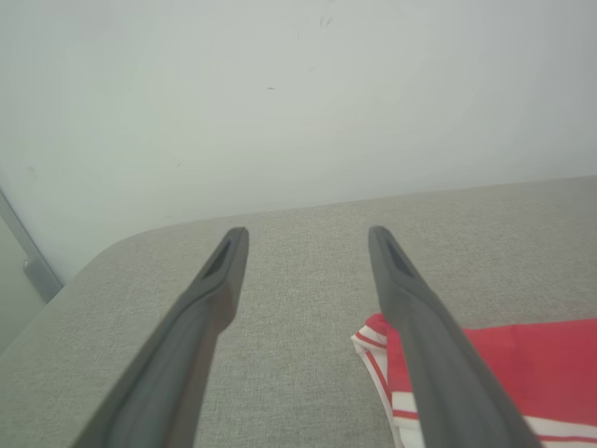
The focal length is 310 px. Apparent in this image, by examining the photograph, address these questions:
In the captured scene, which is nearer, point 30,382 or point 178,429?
point 178,429

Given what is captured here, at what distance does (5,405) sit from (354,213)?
40.1 cm

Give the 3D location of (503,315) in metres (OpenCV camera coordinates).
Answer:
(0.165, 0.074, 0.236)

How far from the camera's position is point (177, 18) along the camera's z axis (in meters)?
0.493

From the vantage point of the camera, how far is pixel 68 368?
278 millimetres

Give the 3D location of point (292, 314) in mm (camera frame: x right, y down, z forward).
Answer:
(-5, 80, 277)

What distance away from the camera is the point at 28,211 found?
702 mm

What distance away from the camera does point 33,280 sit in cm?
73.5

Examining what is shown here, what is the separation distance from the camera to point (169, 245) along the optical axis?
437 millimetres

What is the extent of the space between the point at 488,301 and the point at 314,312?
149 millimetres

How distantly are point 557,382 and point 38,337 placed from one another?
465mm

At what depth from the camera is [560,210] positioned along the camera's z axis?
0.345m

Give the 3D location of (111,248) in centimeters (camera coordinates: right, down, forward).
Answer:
(-29.1, 3.8, 49.3)

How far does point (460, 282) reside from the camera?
27.3 centimetres

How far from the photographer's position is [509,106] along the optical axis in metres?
0.536

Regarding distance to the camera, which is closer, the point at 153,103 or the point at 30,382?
the point at 30,382

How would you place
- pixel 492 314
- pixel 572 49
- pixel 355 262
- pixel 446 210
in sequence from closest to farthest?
pixel 492 314, pixel 355 262, pixel 446 210, pixel 572 49

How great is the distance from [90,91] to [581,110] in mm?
924

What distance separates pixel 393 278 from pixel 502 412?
1.44 inches

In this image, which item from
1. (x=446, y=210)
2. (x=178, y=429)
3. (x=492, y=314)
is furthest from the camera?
(x=446, y=210)

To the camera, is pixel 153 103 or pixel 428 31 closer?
pixel 428 31

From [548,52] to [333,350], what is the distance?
0.626 meters

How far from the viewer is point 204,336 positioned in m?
0.073
